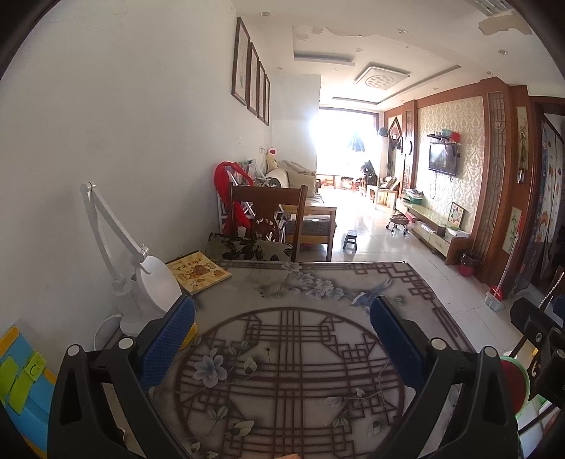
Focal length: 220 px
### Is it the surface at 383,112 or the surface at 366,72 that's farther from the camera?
The surface at 383,112

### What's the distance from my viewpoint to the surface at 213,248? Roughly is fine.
3ft

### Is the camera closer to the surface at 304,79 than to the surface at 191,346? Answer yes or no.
No

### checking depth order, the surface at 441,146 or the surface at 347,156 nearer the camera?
The surface at 441,146

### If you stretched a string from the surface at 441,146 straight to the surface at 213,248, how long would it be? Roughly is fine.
11ft

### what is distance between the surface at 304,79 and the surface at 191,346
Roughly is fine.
12ft

